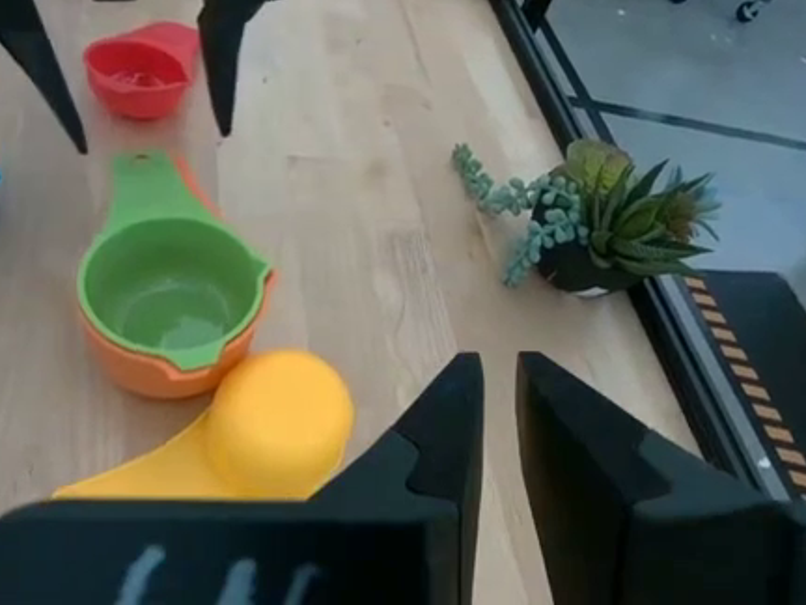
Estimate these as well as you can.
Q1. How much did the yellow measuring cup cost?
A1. I can't tell the yellow cup's price from the photo.

Q2. Does the TCP fall short of the red cup at [142, 70] after 76 centimetres along its heading?
A2. no

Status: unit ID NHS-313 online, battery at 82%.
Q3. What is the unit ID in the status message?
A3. The unit ID is NHS-313.

Q4. In the image from the wrist camera, what shift lines the gripper up on the red cup at [142, 70]? Write numbers in words.
A4. left by twenty-one centimetres and up by four centimetres

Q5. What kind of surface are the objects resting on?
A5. They are resting on a light wooden tabletop.

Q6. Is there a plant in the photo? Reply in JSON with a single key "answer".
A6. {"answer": "yes"}

